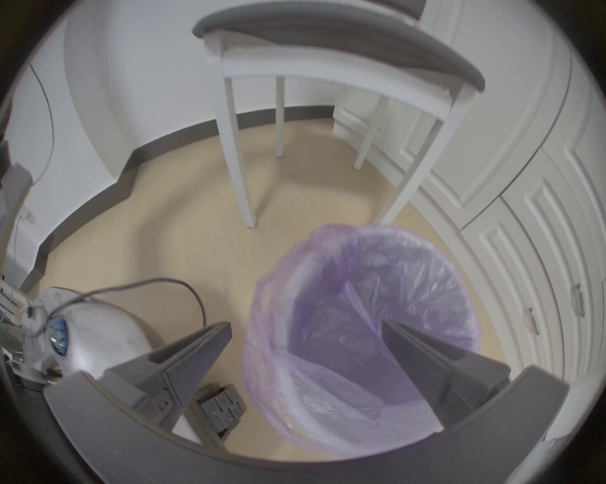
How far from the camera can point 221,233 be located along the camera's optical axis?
0.424 meters

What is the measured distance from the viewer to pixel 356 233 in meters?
0.163

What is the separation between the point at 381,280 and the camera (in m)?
0.208

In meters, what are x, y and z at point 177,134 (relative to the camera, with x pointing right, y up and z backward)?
(-0.631, 0.545, -0.592)

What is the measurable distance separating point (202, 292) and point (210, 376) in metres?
0.190

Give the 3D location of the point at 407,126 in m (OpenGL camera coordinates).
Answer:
(0.361, 0.402, -0.430)

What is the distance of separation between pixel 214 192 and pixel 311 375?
0.574 metres

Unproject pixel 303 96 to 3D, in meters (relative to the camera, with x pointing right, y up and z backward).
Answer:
(0.004, 0.838, -0.742)

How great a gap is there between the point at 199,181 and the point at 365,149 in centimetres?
63.6

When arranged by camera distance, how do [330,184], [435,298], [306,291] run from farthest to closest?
[330,184], [435,298], [306,291]

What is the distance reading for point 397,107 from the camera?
422mm

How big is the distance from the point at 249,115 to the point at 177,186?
55.4 cm

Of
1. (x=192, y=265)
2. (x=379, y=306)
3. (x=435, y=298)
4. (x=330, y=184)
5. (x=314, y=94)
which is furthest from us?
(x=314, y=94)

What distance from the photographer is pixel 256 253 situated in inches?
15.90

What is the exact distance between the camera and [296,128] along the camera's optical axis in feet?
2.621

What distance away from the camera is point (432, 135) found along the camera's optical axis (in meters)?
0.177

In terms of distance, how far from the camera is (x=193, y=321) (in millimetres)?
306

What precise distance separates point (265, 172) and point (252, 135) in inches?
13.64

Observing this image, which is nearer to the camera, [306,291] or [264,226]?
[306,291]

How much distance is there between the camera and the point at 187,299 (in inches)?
12.92

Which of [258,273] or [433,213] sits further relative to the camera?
[433,213]

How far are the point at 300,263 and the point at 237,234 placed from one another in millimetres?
334

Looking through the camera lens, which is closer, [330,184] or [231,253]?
[231,253]
